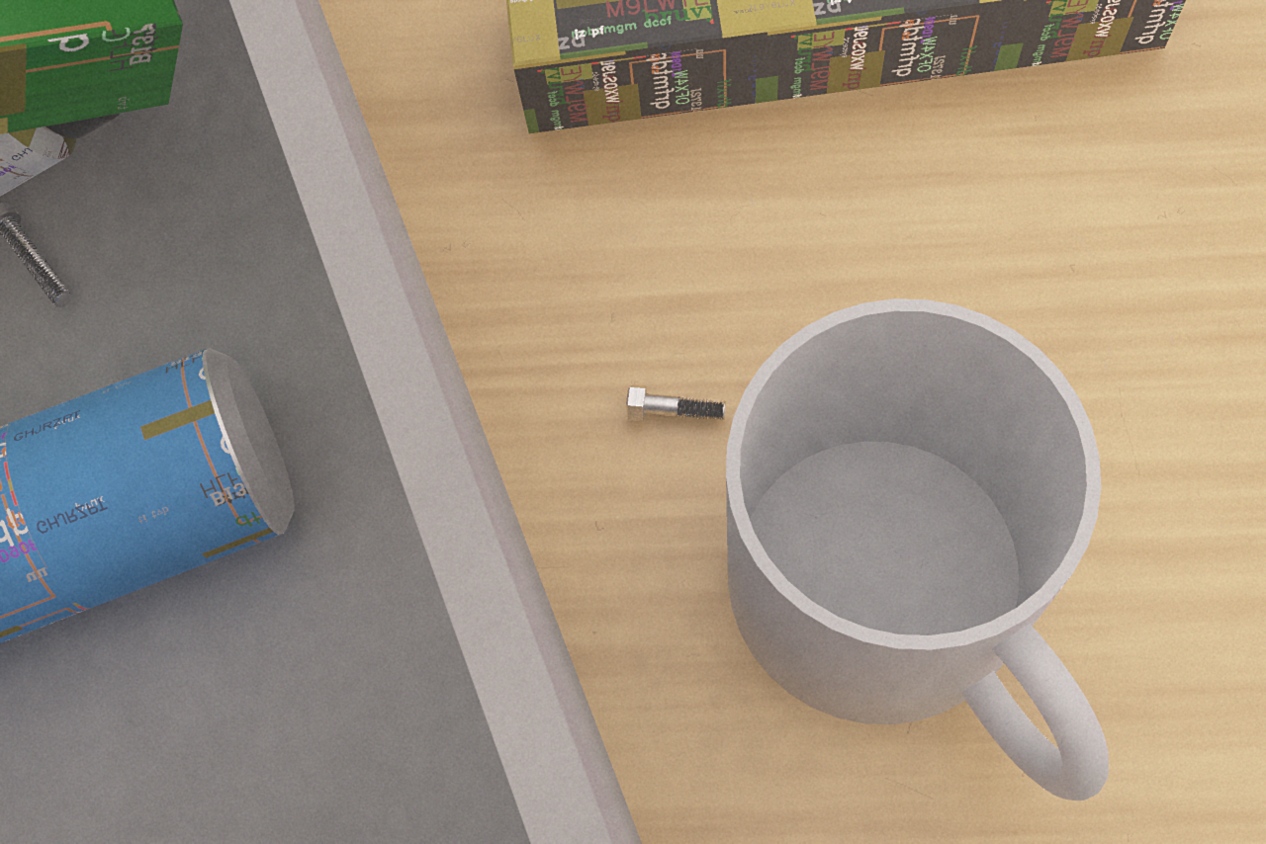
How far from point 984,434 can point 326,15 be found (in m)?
0.251

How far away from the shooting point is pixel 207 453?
389 mm

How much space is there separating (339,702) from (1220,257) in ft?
0.913

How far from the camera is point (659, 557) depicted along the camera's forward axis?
1.406 feet

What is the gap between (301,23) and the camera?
233 millimetres

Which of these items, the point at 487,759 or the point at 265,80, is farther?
the point at 487,759

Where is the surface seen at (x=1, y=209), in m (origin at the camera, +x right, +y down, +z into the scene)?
(-0.189, -0.064, 0.467)

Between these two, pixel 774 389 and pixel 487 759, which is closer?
pixel 774 389

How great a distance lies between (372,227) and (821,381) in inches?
7.17

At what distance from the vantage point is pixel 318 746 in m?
0.413

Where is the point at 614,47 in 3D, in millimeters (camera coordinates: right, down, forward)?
(-5, -106, 443)

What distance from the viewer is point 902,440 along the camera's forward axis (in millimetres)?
429

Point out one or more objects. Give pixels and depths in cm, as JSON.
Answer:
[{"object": "bolt", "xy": [32, 256], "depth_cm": 46.3}]

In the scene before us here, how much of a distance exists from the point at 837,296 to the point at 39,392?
0.234 meters

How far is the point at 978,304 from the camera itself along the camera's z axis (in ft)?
1.474

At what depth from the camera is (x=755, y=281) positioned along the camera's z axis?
45.6 centimetres

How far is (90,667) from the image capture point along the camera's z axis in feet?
1.392

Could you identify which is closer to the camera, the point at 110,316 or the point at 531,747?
the point at 531,747
